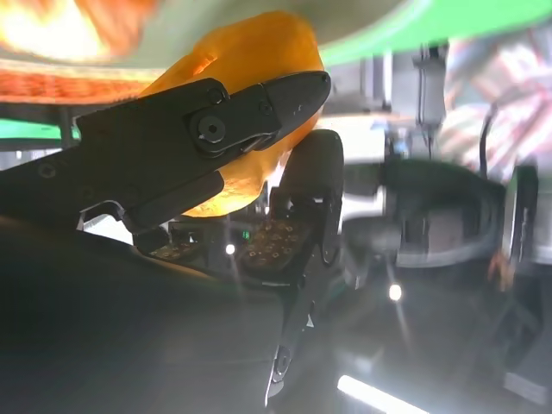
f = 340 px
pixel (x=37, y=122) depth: 28.5 inches
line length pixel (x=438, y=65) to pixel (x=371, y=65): 51.0 inches
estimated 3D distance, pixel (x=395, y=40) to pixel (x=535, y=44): 7.9 inches
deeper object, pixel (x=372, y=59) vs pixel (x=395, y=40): pixel (x=372, y=59)
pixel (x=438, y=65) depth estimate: 32.1 inches
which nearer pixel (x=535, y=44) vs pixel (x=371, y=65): pixel (x=535, y=44)
